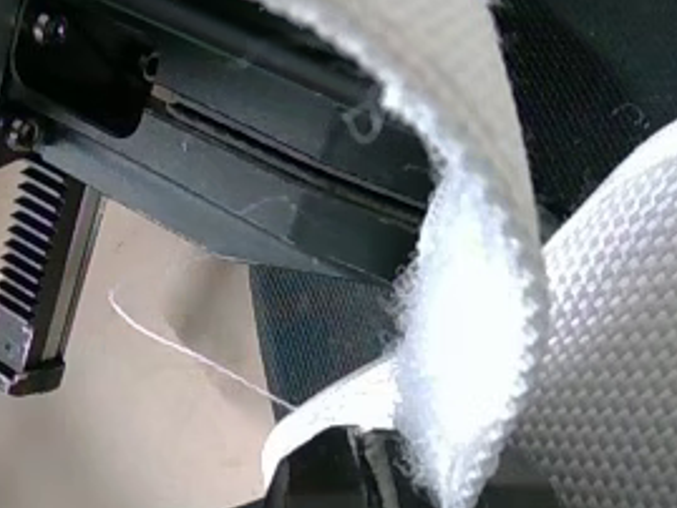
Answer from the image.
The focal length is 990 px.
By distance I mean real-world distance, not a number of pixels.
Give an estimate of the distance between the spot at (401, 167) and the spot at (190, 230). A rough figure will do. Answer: 3 cm
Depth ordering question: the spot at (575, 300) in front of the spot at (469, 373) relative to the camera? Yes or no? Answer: no
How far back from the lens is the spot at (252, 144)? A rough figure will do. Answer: 11 cm
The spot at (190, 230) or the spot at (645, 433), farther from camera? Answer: the spot at (190, 230)
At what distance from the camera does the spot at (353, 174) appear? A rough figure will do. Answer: 10 cm
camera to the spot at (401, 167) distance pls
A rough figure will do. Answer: 10 cm
